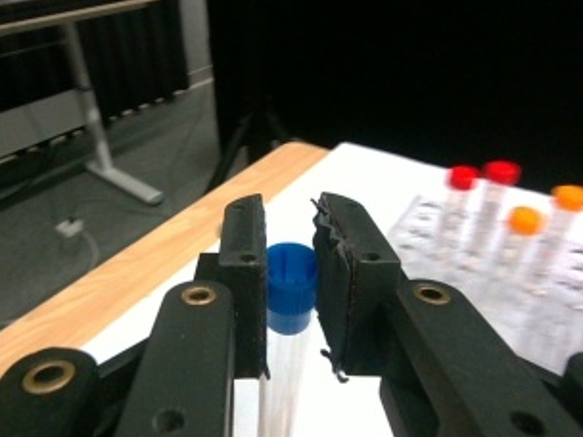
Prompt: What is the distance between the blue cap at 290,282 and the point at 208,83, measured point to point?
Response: The Euclidean distance from the blue cap at 290,282 to the point at 208,83 measures 292 centimeters.

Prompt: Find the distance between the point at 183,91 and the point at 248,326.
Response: distance from the point at 183,91 to the point at 248,326 is roughly 275 centimeters

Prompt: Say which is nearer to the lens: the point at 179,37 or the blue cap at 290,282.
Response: Of the point at 179,37 and the blue cap at 290,282, the camera is closer to the blue cap at 290,282.

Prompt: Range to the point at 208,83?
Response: The distance between the lens and the point at 208,83 is 280 centimeters.

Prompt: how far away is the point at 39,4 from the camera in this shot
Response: The point at 39,4 has a depth from the camera of 107 centimeters.

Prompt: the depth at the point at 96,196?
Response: Measured from the camera, the point at 96,196 is 165 centimeters away.

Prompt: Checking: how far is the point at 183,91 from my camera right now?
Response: The point at 183,91 sits 260 centimeters from the camera.

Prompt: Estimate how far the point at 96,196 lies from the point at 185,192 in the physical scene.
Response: The Euclidean distance from the point at 185,192 to the point at 96,196 measures 37 centimeters.

